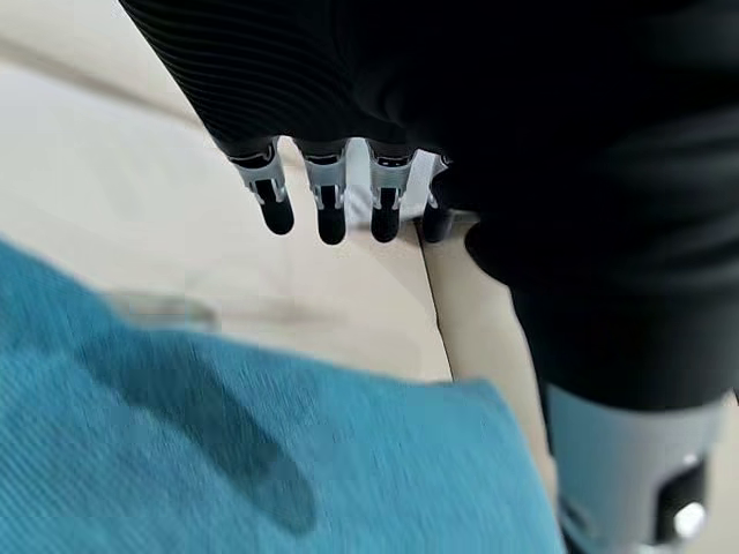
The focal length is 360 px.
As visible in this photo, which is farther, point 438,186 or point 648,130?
point 438,186

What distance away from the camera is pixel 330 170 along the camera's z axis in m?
0.163

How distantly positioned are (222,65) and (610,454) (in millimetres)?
108

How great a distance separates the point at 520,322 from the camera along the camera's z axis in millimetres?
71

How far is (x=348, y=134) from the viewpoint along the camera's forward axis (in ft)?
0.329

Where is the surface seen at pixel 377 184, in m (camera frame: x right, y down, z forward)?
(0.000, -0.056, 0.178)

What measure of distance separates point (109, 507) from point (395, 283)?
0.507m

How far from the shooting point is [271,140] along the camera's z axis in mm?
122

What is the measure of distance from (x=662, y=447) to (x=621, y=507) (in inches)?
0.64

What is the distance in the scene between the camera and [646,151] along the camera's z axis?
1.79 inches

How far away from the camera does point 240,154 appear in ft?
0.397

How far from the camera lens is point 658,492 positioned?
0.216 ft

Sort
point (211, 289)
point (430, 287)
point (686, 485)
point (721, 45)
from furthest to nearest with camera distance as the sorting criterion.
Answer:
point (430, 287)
point (211, 289)
point (686, 485)
point (721, 45)

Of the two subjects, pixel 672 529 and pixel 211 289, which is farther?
pixel 211 289

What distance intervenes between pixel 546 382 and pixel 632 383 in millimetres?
15

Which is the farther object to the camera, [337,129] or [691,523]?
[337,129]

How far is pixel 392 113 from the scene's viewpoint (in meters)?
0.068

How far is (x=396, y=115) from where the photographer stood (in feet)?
0.220

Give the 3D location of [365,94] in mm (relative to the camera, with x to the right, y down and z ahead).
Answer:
(-2, -38, 67)

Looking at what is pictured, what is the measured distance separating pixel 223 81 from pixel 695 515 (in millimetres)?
130

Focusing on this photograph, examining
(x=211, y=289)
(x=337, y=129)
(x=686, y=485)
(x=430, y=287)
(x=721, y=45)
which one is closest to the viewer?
(x=721, y=45)

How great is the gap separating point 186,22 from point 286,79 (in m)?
0.020

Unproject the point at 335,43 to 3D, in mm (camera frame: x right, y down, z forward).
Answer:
(-7, -44, 63)
